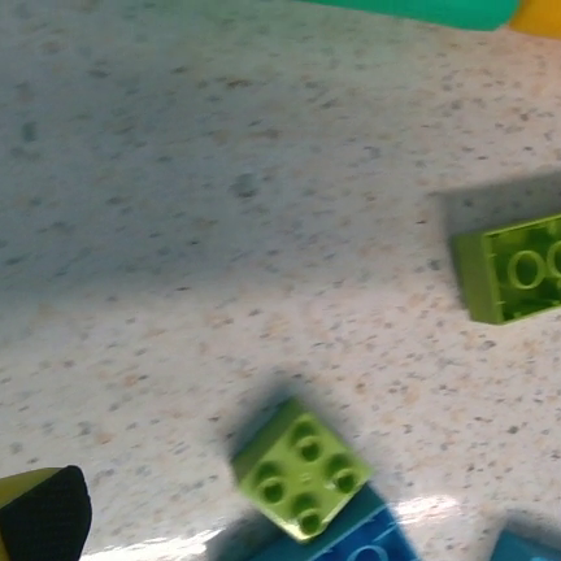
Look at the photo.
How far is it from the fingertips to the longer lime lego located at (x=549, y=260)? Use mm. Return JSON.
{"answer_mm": 121}

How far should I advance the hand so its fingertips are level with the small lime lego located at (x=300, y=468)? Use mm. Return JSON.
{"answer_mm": 49}

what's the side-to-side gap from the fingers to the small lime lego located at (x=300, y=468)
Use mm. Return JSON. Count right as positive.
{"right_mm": -9}

